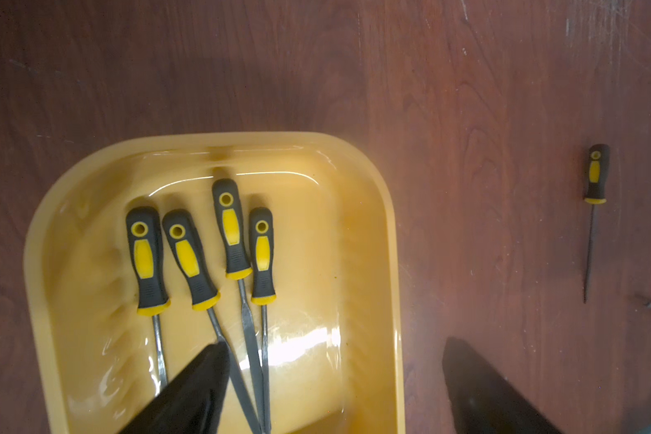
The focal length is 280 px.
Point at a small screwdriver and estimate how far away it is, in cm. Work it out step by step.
Pixel: (601, 151)
Endpoints: (589, 279), (599, 144)
Size in pixels = √((599 − 589)² + (279 − 144)²) = 135 px
True size ≈ 15.3 cm
Depth = focal length × true size ÷ size in pixels = 280 × 15.3 ÷ 135 = 31.7 cm
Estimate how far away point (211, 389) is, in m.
0.080
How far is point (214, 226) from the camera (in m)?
0.190
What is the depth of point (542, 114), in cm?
29.2
